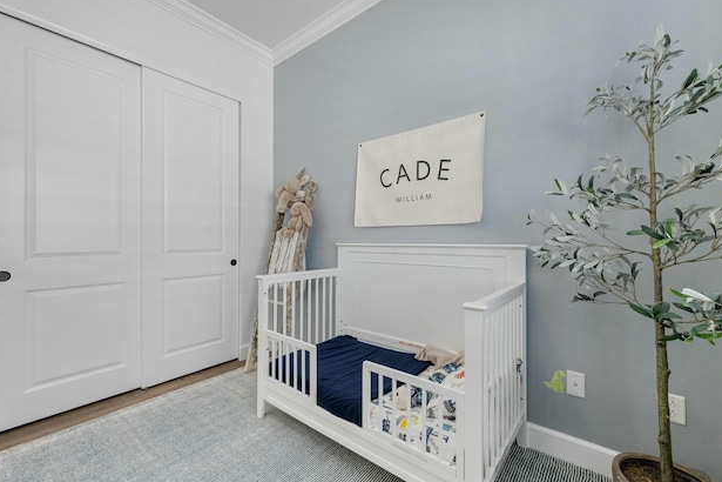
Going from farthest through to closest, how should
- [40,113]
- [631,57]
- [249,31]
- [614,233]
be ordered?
[249,31], [40,113], [614,233], [631,57]

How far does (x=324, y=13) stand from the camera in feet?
8.04

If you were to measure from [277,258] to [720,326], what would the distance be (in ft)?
7.84

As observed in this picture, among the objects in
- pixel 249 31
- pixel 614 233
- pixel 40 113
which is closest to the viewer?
pixel 614 233

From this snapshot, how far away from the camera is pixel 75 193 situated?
1.96 metres

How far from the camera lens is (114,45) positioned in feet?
6.85

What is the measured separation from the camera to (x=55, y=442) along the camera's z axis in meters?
1.65

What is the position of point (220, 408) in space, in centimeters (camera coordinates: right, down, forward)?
(-85, 100, 198)

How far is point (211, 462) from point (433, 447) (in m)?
1.02

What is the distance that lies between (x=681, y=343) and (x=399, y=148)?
5.29 ft

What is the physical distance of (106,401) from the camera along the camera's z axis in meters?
2.07

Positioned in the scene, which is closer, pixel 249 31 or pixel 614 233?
pixel 614 233

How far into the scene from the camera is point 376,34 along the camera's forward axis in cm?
223

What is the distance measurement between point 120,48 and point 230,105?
0.77m

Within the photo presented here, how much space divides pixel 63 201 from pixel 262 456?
5.89 feet

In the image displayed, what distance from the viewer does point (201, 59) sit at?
252 cm

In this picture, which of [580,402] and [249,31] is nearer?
[580,402]

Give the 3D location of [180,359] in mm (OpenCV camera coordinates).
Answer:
(-1318, 862, 2413)

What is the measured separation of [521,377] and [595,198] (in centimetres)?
94

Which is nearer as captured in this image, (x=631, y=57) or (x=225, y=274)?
(x=631, y=57)

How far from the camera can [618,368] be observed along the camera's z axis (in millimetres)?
1411

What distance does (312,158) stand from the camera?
2654 mm

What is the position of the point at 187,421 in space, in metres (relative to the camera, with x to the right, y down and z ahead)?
(-0.97, 1.00, 1.84)
